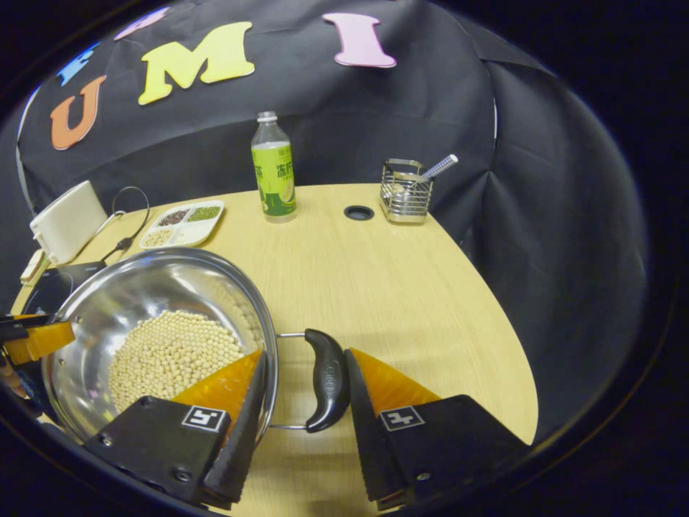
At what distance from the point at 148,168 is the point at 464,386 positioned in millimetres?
880

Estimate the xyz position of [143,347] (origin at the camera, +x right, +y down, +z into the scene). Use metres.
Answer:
(-0.200, 0.105, 0.152)

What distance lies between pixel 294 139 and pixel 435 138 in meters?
0.428

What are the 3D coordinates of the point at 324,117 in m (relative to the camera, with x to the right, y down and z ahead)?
(-0.033, -0.431, 0.514)

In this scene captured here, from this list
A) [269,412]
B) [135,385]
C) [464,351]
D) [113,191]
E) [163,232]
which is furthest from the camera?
[113,191]

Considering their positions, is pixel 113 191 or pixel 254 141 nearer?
pixel 254 141

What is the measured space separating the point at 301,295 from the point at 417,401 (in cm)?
20.4

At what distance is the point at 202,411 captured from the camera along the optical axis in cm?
5.5

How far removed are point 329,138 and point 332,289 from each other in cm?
50.4

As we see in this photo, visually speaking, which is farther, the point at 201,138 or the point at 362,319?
the point at 201,138

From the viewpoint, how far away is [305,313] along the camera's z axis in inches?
9.59

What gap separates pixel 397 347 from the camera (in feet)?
0.703

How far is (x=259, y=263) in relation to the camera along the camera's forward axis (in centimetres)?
30.4

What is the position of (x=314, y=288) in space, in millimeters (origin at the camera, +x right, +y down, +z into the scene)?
(-35, 41, 274)

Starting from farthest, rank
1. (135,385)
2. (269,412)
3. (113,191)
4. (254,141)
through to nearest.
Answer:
1. (113,191)
2. (254,141)
3. (135,385)
4. (269,412)

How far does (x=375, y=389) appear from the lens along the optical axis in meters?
0.092

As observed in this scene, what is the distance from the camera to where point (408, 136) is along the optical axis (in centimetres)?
58.5

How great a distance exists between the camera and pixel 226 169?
1.785 feet

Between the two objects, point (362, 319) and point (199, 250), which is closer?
point (199, 250)

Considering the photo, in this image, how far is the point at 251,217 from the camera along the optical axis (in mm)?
400

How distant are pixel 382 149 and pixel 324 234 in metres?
0.426

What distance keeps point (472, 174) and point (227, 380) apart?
35.10 inches

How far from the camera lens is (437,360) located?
201 mm
